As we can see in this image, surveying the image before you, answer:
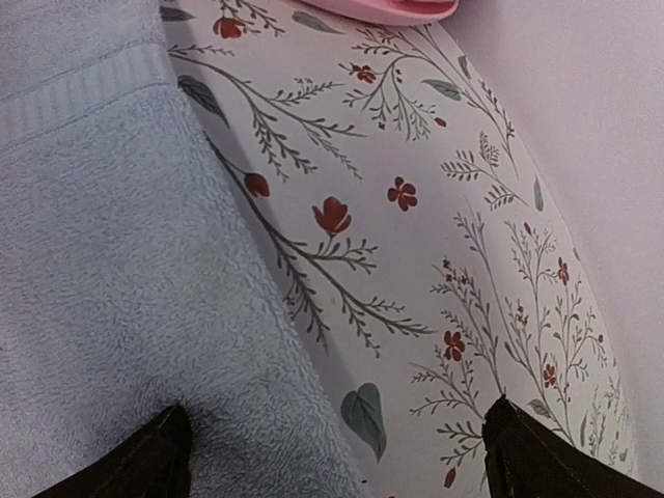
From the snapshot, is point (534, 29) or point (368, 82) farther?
point (534, 29)

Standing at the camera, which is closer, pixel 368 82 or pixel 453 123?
pixel 368 82

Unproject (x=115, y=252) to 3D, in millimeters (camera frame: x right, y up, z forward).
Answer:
(-70, -2, 98)

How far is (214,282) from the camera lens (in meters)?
0.107

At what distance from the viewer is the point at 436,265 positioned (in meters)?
0.159

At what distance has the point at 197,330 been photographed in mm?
99

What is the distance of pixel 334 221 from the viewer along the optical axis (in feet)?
0.461

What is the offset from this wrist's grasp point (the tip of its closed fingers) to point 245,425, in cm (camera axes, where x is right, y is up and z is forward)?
(-2.8, -0.1, 0.1)

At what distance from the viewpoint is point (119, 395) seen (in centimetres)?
8.4

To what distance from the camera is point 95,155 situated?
4.00 inches

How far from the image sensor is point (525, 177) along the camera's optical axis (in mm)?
218

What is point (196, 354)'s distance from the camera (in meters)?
0.096

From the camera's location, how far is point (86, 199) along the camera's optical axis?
0.098m

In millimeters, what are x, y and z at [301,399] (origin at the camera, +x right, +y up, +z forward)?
(-10, -47, 102)

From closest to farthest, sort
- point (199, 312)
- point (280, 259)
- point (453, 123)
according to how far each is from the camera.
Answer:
point (199, 312)
point (280, 259)
point (453, 123)

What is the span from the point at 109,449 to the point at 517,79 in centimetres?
31.9

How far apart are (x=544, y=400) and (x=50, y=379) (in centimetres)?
24.0

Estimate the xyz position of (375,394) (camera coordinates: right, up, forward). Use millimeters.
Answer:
(16, -57, 129)

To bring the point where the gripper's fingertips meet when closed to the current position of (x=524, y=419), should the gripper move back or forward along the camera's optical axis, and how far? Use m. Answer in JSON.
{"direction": "back", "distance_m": 0.019}

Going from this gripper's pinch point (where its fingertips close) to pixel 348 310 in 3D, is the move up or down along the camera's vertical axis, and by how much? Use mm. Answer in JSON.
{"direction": "up", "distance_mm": 28}

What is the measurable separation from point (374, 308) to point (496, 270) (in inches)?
3.28

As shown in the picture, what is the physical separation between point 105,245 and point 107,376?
0.135 ft

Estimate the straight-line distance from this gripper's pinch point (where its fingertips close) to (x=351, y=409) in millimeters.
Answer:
31

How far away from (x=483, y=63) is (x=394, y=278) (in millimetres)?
200

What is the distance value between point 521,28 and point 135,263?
0.923 feet

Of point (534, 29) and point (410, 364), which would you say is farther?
point (534, 29)

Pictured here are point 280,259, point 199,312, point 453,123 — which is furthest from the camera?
point 453,123
